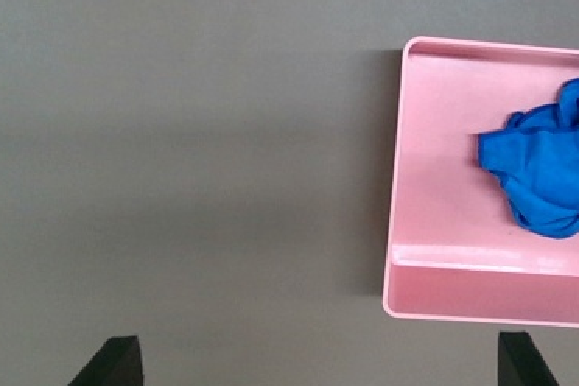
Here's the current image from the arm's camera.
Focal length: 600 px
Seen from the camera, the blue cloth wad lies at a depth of 22 inches.
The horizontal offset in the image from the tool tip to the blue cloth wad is 8 inches right.
